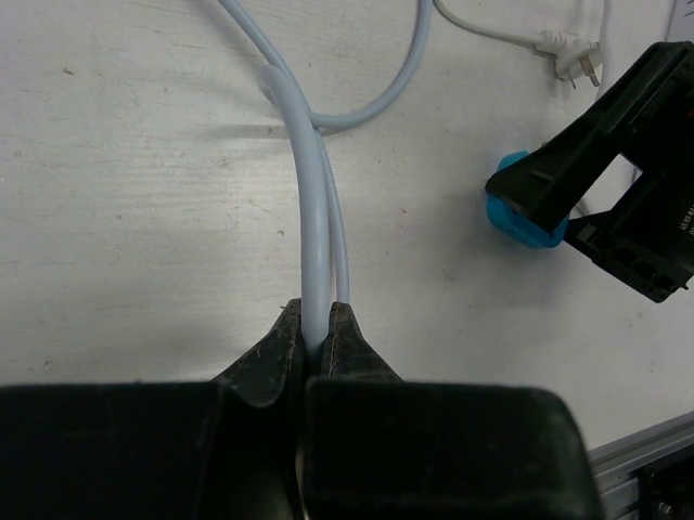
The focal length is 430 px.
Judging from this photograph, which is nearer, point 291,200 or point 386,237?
point 291,200

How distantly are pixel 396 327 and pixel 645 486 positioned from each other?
0.311 m

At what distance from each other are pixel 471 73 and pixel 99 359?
0.929 feet

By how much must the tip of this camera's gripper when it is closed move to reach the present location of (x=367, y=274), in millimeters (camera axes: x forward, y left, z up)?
(108, -22, 10)

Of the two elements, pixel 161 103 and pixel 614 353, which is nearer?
pixel 161 103

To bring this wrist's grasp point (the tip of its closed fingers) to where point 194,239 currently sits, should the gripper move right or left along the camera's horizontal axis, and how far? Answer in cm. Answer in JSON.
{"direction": "left", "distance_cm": 6.7}

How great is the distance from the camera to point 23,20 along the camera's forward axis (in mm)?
182

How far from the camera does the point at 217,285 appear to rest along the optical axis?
22.0 centimetres

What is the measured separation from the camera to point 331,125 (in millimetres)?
246

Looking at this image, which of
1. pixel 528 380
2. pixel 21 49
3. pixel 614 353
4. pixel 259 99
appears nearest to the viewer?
pixel 21 49

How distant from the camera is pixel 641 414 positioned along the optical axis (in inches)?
15.04

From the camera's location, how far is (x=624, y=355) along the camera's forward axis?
370 mm

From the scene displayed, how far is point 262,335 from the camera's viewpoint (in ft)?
0.757

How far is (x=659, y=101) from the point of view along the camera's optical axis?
200 mm

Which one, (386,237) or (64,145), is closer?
(64,145)

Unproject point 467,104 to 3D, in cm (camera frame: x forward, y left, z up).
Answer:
(28.9, -8.8, 10.9)

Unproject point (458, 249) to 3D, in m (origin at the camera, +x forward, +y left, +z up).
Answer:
(0.287, -0.081, 0.010)

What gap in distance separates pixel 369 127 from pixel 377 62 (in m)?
0.041

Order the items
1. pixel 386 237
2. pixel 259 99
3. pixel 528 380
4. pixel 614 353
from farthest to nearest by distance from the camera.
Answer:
1. pixel 614 353
2. pixel 528 380
3. pixel 386 237
4. pixel 259 99

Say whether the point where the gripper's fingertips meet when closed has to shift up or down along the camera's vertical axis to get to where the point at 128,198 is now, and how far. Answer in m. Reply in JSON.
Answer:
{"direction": "up", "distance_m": 0.048}

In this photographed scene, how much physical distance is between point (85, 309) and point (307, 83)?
0.537 feet

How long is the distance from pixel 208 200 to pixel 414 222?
0.127 metres

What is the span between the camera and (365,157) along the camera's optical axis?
0.839 feet

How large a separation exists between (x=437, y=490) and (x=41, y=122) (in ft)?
0.730

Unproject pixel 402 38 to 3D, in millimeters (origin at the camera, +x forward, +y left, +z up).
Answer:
(265, -40, 142)

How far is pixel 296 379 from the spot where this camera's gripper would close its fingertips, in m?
0.066

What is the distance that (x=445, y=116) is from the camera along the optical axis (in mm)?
281
